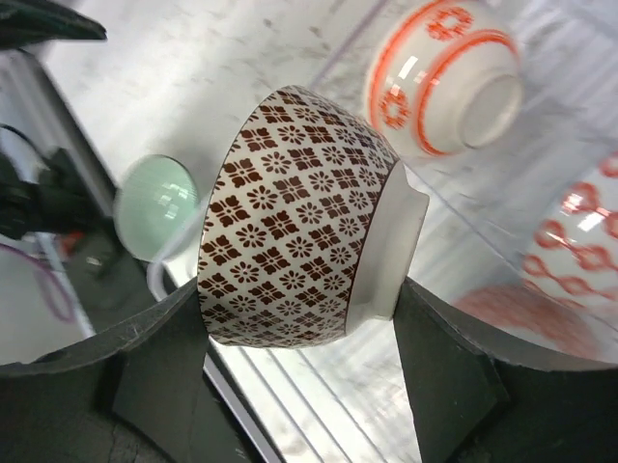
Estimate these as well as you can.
How far is the spot at pixel (349, 63) from me, looking through this camera? In centimetres, please. about 37.6 cm
Work out which of the spot at pixel (582, 35) and the spot at pixel (120, 95) is closer to the camera. the spot at pixel (582, 35)
How far do you reckon the spot at pixel (582, 35) is from the spot at pixel (120, 95)? In centimetres, please. about 51.7 cm
What is the Euclidean distance between the spot at pixel (435, 187) and the spot at pixel (349, 63)? In centimetres, please. about 15.3 cm
Please determine how far apart the spot at pixel (243, 260) and the spot at pixel (153, 150) are. In centimetres, please. about 42.1 cm
Tell me if the spot at pixel (435, 187) is beyond 59 cm from the camera. Answer yes or no. no
closer one? the spot at pixel (413, 122) / the spot at pixel (243, 260) the spot at pixel (243, 260)
